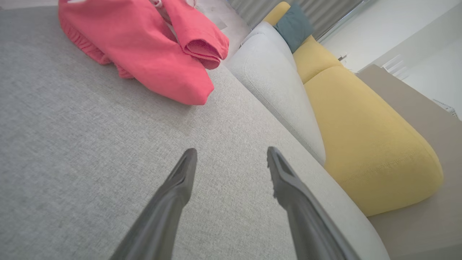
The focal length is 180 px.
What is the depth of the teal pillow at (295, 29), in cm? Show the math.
True span ≈ 42.4 cm
Opposite edges: (285, 14), (303, 40)
Apparent span = √((303 - 285)² + (40 - 14)²) = 32 px
Distance from the camera = focal length × true span / apparent span = 180 × 42.4 / 32 = 238.5 cm
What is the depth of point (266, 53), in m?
0.913
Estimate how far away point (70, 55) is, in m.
0.159
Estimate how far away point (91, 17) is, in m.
0.144
